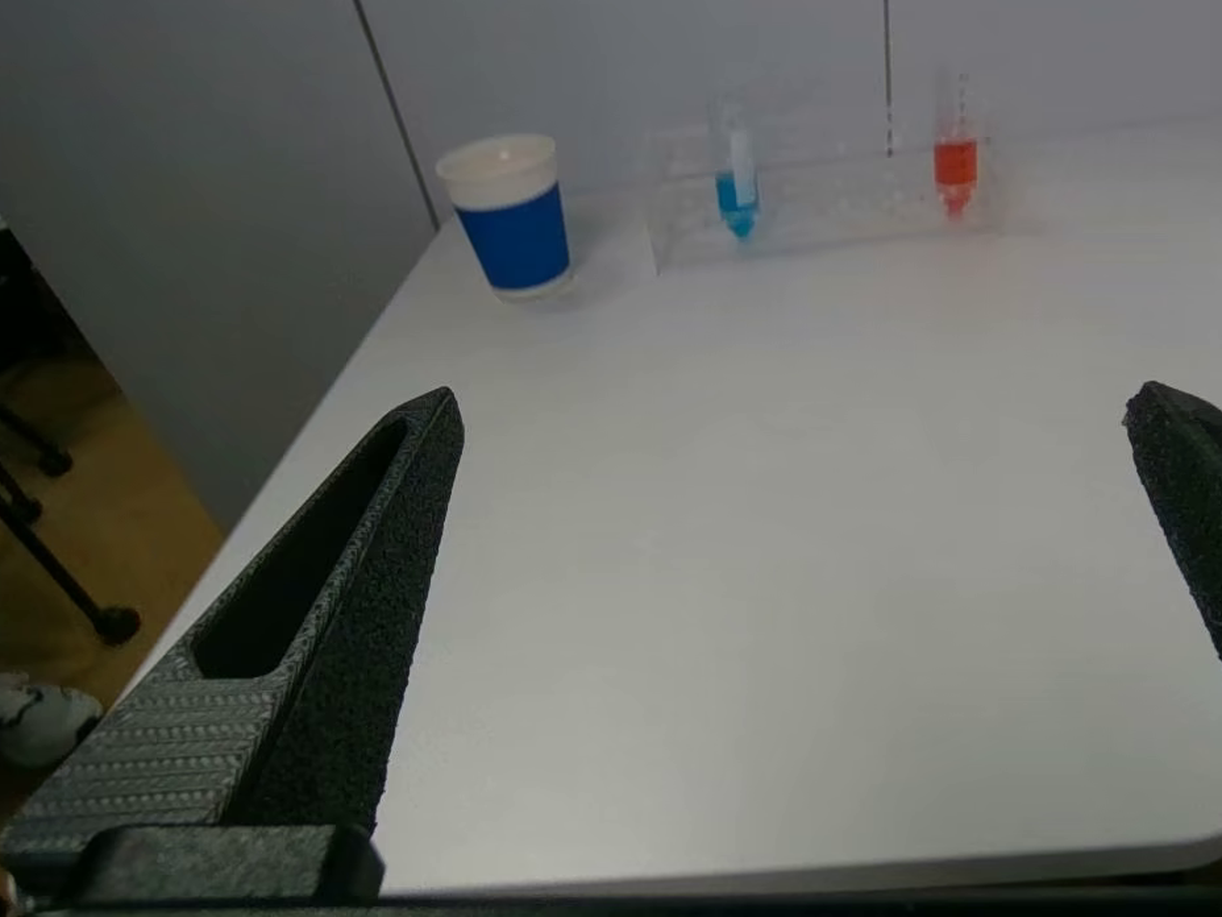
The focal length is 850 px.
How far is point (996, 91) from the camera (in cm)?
68.5
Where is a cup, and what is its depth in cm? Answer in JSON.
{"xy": [498, 174], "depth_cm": 53.1}
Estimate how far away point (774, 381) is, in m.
0.465
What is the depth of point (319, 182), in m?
0.778
